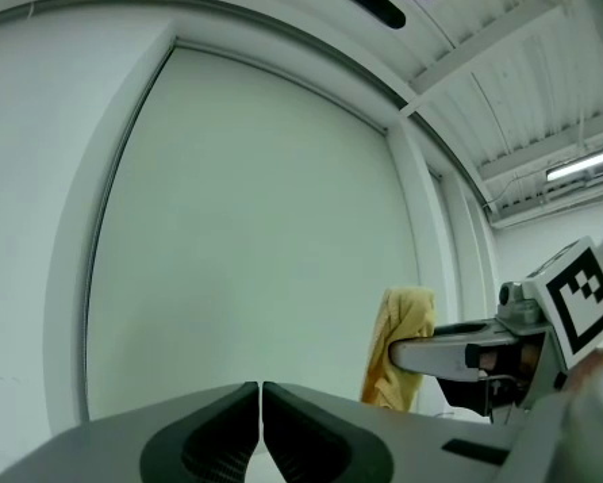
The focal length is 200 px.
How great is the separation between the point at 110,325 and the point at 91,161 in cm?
43.4

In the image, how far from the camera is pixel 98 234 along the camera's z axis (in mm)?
396

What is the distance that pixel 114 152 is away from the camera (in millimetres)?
467

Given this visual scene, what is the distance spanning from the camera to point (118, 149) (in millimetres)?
491

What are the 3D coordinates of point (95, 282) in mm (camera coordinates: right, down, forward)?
(-529, 83, 357)

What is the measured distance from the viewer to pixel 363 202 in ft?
3.692

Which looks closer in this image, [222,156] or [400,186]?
[222,156]

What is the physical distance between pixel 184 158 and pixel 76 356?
69.1cm

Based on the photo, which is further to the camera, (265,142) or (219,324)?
(265,142)

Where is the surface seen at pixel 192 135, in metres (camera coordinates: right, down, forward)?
(-0.385, -0.415, 0.676)

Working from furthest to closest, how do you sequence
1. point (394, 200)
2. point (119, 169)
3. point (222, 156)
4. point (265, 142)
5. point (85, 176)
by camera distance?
1. point (394, 200)
2. point (265, 142)
3. point (222, 156)
4. point (119, 169)
5. point (85, 176)

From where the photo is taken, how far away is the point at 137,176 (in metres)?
0.512

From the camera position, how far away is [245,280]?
60.3 cm

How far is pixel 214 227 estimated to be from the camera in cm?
60.4

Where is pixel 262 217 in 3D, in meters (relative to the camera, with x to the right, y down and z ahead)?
(-0.134, -0.089, 0.723)

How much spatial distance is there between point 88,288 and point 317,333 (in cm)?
73.6

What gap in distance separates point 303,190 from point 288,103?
0.594m

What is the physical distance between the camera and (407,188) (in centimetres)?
148.5

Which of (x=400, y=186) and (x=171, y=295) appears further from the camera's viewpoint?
(x=400, y=186)

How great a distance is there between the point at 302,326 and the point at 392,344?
54.1cm

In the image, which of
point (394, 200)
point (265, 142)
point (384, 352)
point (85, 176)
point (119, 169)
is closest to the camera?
point (384, 352)

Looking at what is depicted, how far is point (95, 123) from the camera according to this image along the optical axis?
1.115 ft

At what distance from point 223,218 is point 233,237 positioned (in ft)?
0.233
